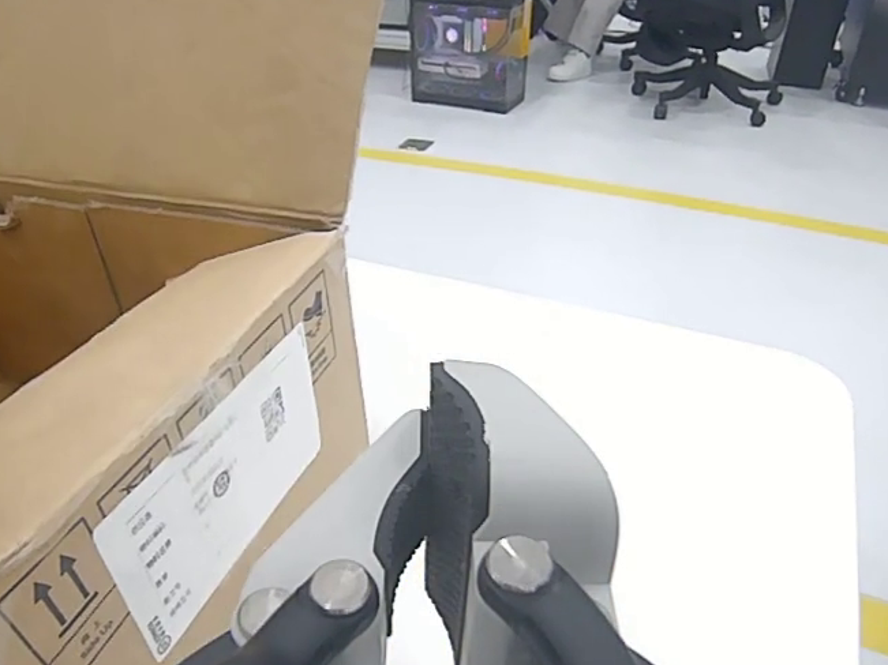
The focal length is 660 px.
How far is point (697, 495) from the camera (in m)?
0.388
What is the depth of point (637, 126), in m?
2.654
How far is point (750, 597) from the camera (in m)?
0.336
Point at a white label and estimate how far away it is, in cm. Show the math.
Position in the image: (203, 513)
Opposite edges: (124, 602), (306, 355)
Size in the image = √((306 − 124)² + (602 − 355)²) = 307 px
Physical size ≈ 12.3 cm
Depth = focal length × physical size ÷ size in the image = 660 × 12.3 ÷ 307 = 26.4 cm
